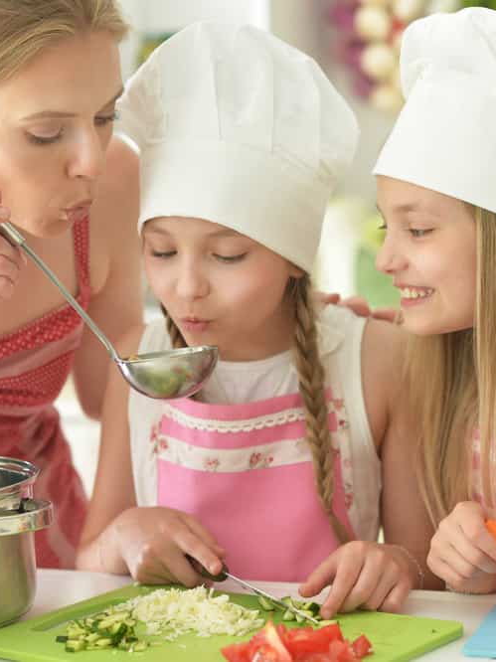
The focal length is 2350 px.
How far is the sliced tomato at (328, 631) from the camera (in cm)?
175.2
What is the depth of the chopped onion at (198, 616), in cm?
184.4
